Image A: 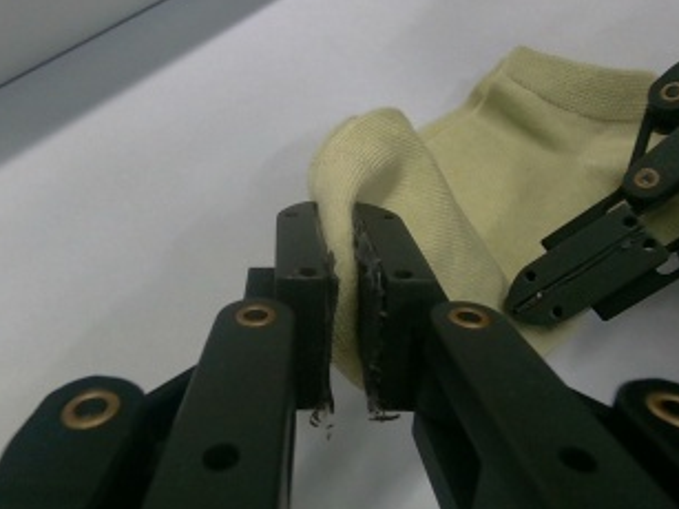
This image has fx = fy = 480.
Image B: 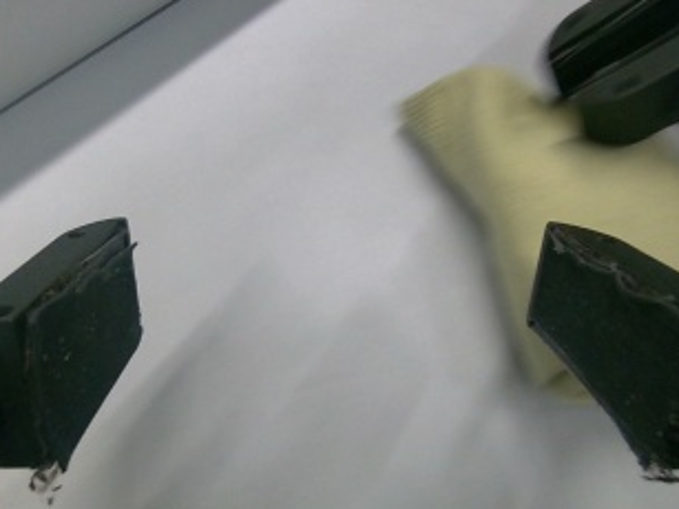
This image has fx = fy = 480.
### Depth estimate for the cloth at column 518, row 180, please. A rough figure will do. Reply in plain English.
0.12 meters.

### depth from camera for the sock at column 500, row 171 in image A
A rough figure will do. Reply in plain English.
Depth: 0.18 meters.

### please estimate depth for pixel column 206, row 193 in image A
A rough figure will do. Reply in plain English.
I'd estimate 0.16 meters.

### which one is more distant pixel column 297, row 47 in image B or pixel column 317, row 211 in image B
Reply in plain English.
Pixel column 297, row 47 in image B, it's more distant.

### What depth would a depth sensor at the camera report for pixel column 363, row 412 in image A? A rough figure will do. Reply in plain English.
The camera is 0.13 meters from pixel column 363, row 412 in image A.

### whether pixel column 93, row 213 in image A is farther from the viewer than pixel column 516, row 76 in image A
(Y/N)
N

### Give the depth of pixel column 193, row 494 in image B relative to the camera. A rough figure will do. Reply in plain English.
Its depth is about 0.10 meters.

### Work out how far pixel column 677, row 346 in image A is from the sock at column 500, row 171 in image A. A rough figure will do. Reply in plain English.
About 0.08 meters, straight-line.

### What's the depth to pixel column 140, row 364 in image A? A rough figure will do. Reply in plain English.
About 0.13 meters from the camera.

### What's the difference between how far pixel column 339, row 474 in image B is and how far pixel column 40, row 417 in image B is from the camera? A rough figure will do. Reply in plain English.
Pixel column 339, row 474 in image B is 0.05 meters farther back.

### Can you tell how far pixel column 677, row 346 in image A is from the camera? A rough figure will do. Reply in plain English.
Approximately 0.16 meters.

